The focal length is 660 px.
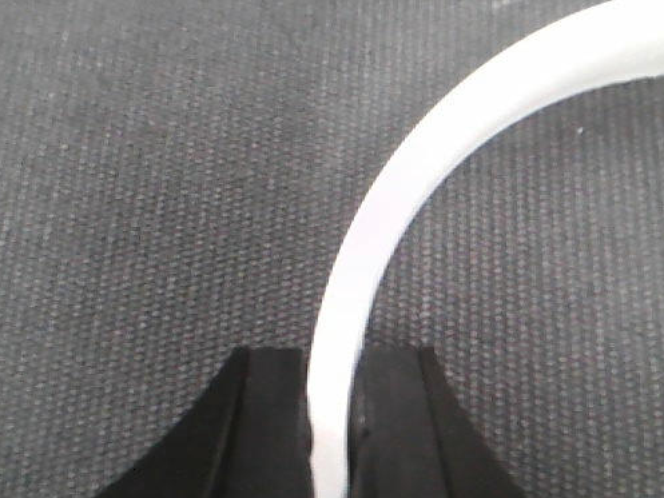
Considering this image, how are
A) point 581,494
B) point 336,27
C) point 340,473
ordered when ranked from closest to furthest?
1. point 340,473
2. point 581,494
3. point 336,27

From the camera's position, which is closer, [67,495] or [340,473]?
[340,473]

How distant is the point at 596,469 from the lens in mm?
128

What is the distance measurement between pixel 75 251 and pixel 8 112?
40 millimetres

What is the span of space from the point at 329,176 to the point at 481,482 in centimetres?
7.9

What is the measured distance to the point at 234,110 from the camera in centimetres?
15.2

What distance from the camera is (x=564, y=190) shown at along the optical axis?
0.14 metres

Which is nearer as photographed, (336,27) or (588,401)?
(588,401)

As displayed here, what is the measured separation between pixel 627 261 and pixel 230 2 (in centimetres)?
10.7

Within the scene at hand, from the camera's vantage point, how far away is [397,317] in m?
0.14

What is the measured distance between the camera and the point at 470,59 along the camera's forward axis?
5.87 inches

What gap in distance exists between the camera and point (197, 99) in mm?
154

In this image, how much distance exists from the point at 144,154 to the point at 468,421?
0.10 m

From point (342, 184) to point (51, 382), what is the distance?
0.244 ft

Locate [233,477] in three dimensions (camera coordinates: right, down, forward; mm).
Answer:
(-12, 28, 85)

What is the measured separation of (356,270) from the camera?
115 mm

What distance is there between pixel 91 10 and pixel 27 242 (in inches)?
2.36

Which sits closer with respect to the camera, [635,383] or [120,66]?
[635,383]

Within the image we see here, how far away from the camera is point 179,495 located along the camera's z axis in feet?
0.25

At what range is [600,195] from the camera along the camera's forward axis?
0.14 metres

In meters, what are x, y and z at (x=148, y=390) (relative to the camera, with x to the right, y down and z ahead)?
(-0.038, 0.029, 0.139)

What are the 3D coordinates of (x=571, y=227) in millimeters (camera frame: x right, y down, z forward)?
(49, -5, 138)

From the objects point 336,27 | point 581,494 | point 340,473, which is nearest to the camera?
point 340,473
